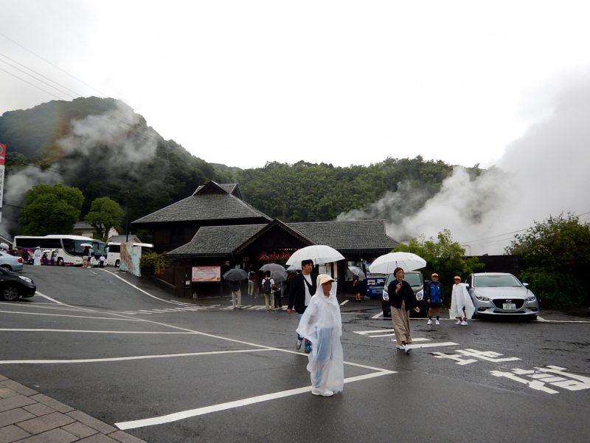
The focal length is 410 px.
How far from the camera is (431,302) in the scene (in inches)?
496

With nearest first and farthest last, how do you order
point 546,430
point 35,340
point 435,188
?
point 546,430 → point 35,340 → point 435,188

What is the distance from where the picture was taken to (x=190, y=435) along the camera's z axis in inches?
155

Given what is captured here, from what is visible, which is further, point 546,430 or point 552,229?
point 552,229

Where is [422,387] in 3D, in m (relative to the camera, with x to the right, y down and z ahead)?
(1.75, 2.28, 5.71)

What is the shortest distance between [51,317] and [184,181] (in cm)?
6491

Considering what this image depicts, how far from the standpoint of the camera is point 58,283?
2481 cm

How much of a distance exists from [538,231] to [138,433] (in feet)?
71.4

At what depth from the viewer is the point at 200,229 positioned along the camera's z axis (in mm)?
32750

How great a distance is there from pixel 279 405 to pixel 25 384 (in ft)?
10.9

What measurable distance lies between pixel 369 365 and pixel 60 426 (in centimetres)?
483

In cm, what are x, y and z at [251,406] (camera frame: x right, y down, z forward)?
(-50, 213, 479)

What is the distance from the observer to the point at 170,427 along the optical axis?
411cm

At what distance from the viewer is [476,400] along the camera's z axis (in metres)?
5.13

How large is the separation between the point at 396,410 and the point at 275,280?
13.3 meters

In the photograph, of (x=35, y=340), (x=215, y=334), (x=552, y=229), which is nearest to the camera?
(x=35, y=340)

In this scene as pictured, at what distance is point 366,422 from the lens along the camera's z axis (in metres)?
4.32

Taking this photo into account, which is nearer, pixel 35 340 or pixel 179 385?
pixel 179 385

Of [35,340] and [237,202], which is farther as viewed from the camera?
[237,202]

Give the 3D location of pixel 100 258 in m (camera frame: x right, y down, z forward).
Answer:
(-19.06, 3.58, 40.62)

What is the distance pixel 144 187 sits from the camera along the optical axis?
72.2 m

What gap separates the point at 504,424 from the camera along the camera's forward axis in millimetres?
4324

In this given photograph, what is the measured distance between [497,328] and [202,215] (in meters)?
28.6
